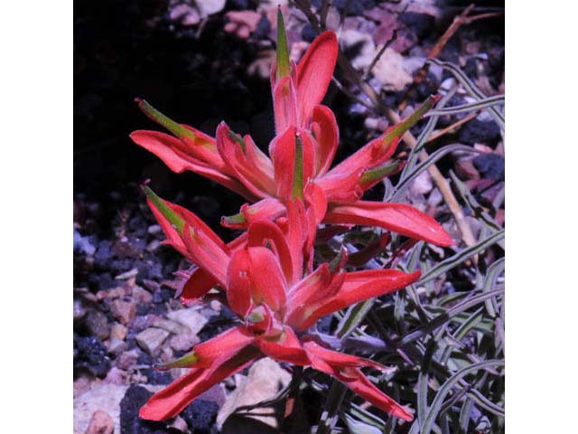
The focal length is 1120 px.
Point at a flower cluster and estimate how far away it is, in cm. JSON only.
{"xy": [280, 231], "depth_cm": 17.4}
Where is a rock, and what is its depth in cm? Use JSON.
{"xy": [256, 391], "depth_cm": 24.7}
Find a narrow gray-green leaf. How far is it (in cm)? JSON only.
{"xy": [461, 257], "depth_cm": 22.4}
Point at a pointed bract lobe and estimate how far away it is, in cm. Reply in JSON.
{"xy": [390, 220], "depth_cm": 18.3}
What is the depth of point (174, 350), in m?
0.262
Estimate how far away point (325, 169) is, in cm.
18.7
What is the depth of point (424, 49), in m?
0.312
